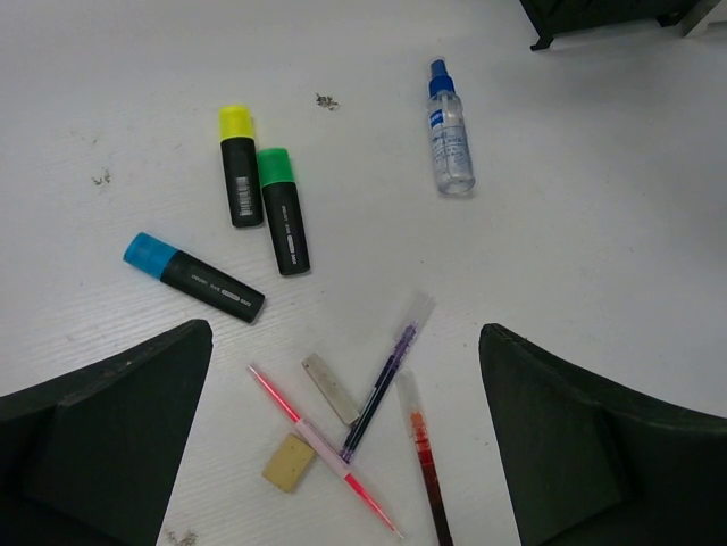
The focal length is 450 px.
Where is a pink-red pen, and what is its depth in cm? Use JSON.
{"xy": [303, 427], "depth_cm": 30.1}
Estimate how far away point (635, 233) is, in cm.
39.7
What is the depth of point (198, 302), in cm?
33.0
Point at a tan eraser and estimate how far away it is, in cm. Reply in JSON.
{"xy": [284, 471], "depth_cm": 29.2}
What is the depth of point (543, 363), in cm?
10.4
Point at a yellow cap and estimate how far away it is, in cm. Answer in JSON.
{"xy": [235, 122], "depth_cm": 36.3}
